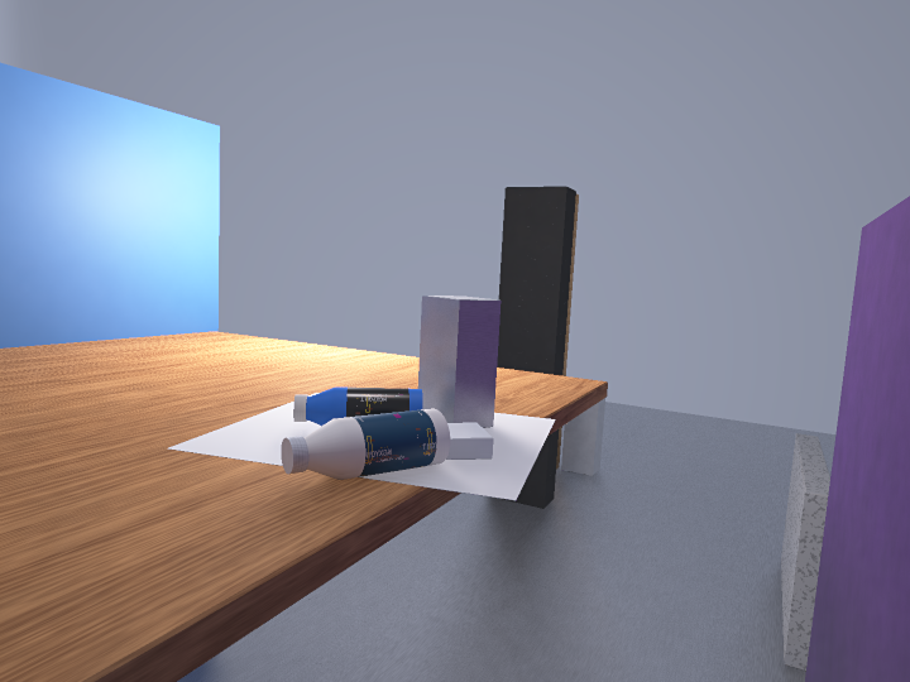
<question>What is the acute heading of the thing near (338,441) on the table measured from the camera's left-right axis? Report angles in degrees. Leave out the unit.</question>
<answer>34</answer>
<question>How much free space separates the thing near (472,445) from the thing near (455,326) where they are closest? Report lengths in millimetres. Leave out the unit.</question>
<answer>37</answer>
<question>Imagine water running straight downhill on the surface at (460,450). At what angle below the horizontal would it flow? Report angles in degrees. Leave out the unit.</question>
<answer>90</answer>
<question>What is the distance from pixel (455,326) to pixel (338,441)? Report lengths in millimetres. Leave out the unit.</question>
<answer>230</answer>
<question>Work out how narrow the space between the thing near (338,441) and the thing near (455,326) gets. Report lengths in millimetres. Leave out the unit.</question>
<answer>96</answer>
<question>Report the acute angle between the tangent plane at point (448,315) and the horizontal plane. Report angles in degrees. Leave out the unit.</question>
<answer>90</answer>
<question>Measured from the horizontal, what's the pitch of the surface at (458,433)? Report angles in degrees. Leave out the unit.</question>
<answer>2</answer>
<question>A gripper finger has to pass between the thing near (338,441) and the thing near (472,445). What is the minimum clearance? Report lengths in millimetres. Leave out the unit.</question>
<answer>16</answer>
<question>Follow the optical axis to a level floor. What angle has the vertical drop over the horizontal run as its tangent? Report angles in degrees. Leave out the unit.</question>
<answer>7</answer>
